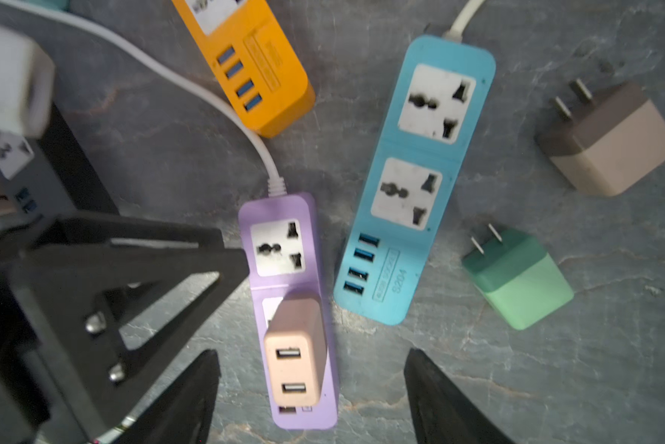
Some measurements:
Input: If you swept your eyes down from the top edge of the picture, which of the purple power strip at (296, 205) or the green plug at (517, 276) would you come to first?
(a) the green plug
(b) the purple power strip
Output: (b)
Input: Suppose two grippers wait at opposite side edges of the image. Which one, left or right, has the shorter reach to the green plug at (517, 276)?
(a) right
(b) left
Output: (a)
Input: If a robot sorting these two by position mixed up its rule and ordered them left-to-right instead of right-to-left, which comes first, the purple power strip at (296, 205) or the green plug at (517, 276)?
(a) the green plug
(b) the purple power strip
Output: (b)
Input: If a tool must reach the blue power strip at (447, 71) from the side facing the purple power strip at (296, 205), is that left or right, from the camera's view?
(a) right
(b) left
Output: (b)
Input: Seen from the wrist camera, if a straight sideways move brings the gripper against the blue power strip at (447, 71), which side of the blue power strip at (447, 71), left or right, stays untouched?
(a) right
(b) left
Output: (a)
